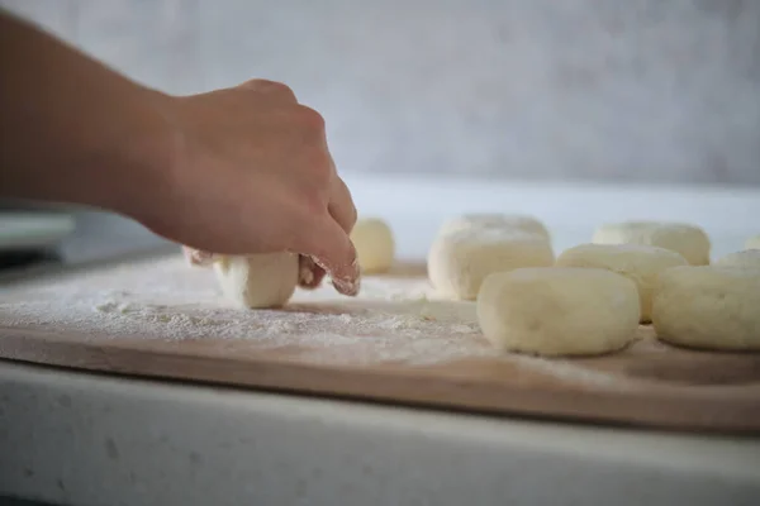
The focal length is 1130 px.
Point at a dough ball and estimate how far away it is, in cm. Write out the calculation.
Pixel: (559, 310)
Endpoints: (478, 309), (639, 314)
Size in the image = √((639 − 478)² + (314 − 309)²) = 161 px
Physical size ≈ 7.3 cm
Distance = focal length × physical size ÷ size in the image = 1130 × 7.3 ÷ 161 = 51.2 cm
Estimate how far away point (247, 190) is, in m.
0.494
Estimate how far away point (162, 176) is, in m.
0.459
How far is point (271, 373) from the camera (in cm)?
49.1
